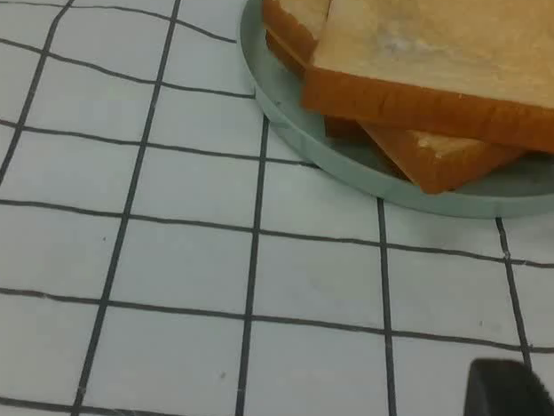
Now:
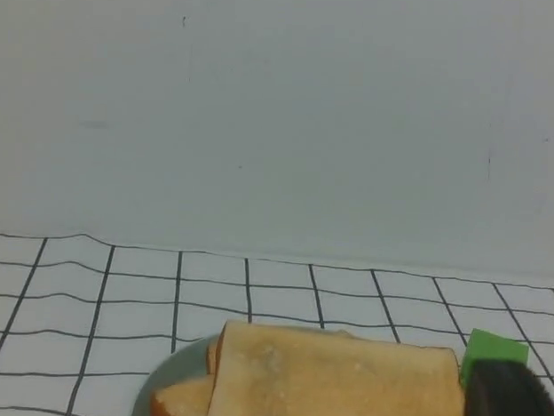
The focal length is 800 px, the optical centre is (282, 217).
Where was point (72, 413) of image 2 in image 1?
[177, 19]
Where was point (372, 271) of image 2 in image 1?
out of view
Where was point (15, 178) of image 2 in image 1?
out of view
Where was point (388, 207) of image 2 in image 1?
out of view
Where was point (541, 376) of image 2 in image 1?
out of view
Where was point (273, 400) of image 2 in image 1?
out of view
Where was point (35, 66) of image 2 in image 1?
out of view
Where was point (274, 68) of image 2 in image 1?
out of view
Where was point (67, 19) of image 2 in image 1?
out of view
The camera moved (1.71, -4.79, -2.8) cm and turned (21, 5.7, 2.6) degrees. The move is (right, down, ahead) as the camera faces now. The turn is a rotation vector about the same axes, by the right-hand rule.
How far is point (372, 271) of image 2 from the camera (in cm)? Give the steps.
Same point in image 1: out of view, so can't triangulate
Depth ≈ 60.2 cm
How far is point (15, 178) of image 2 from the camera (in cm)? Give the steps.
Same point in image 1: out of view, so can't triangulate
Depth ≈ 54.0 cm
